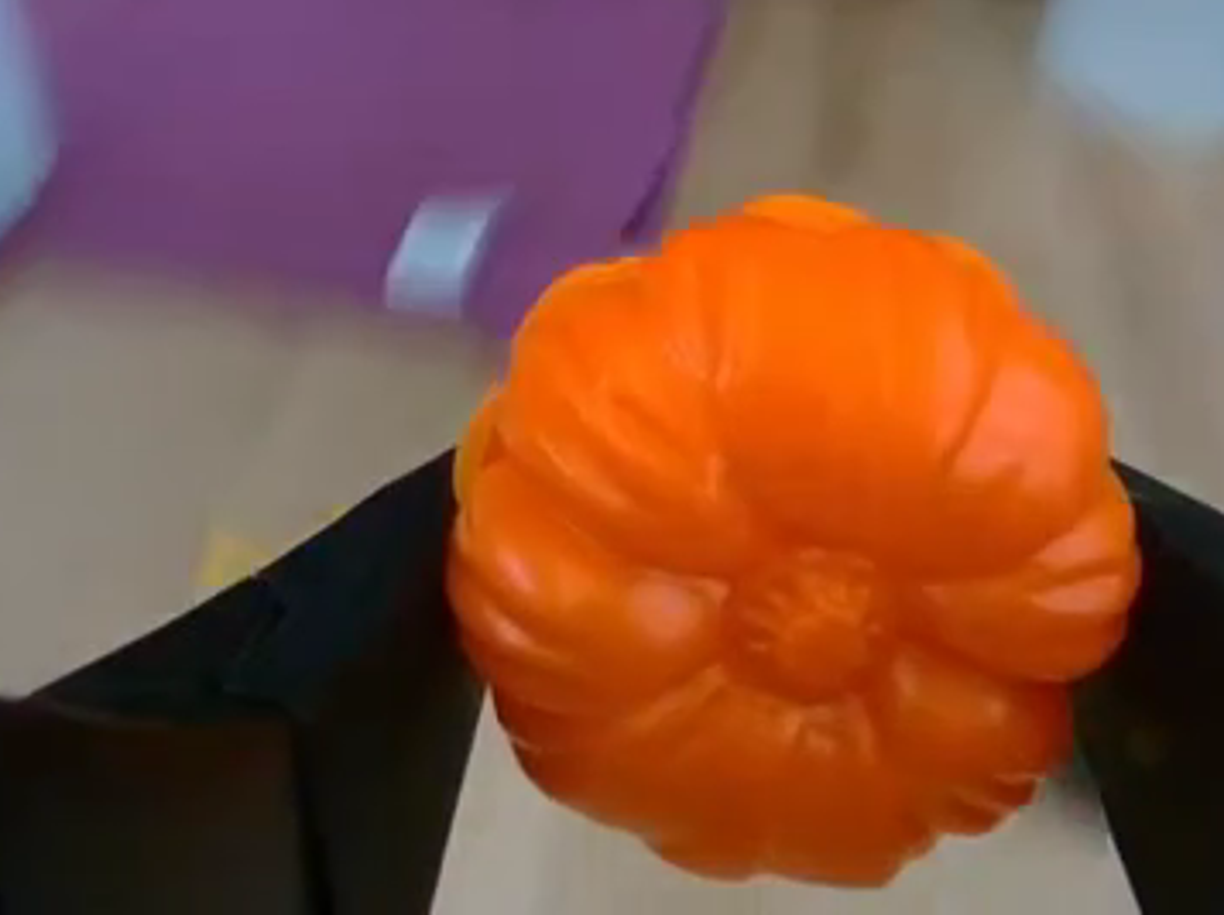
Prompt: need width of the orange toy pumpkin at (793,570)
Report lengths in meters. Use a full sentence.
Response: The width of the orange toy pumpkin at (793,570) is 0.046 meters.

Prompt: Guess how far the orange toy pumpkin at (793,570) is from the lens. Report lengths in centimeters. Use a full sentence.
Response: Measured from the camera, the orange toy pumpkin at (793,570) is 7.9 centimeters away.

